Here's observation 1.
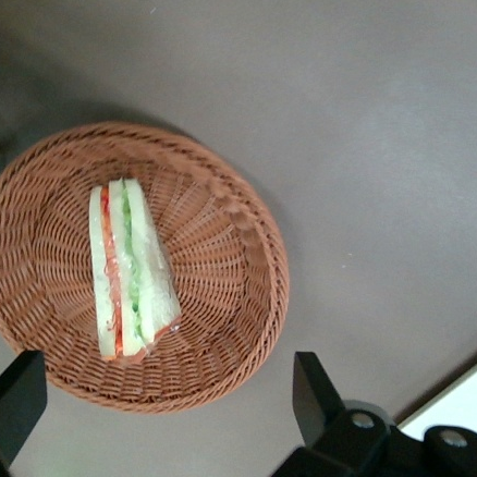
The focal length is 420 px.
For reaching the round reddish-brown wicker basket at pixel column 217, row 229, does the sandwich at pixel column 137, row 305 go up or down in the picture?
up
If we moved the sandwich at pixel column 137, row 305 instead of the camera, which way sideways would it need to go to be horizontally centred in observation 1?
right
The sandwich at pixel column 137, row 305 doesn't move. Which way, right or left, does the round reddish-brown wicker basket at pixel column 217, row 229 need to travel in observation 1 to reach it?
left
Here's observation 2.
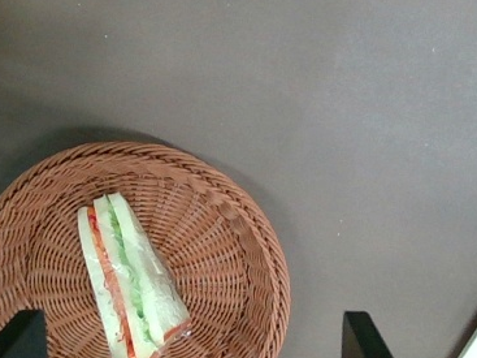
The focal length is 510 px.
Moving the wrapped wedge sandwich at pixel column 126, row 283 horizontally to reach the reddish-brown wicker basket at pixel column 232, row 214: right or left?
right
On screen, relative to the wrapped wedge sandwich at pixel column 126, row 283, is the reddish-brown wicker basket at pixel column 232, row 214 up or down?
up
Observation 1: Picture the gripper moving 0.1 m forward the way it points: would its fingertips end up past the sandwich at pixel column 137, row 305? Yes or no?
no
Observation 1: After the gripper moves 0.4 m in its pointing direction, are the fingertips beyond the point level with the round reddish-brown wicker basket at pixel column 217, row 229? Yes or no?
yes
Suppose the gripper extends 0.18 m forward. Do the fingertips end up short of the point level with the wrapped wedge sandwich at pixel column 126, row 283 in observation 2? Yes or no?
yes
